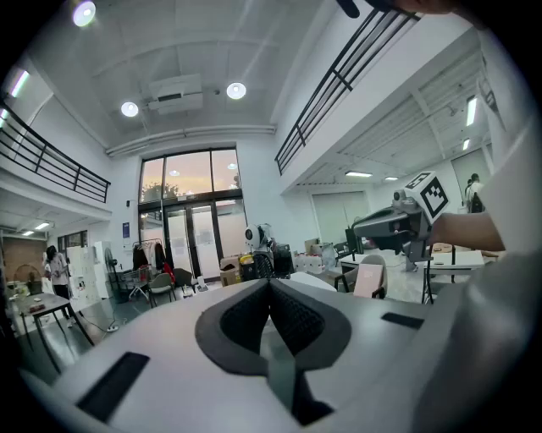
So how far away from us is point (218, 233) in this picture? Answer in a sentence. Looking through the camera, point (218, 233) is about 3.70 m away.
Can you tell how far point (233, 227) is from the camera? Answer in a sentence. Point (233, 227) appears at a camera distance of 3.87 m.
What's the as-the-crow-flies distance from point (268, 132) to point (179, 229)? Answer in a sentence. As the crow flies, point (268, 132) to point (179, 229) is 4.56 m.
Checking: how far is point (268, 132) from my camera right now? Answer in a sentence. Along the camera's viewing axis, point (268, 132) is 4.28 m out.
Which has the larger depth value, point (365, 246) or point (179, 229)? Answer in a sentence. In terms of distance to the camera, between point (365, 246) and point (179, 229) the larger belongs to point (365, 246).
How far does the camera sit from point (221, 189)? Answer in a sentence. The picture puts point (221, 189) at a depth of 3.95 m.
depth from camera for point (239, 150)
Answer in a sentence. The camera is separated from point (239, 150) by 4.09 m.
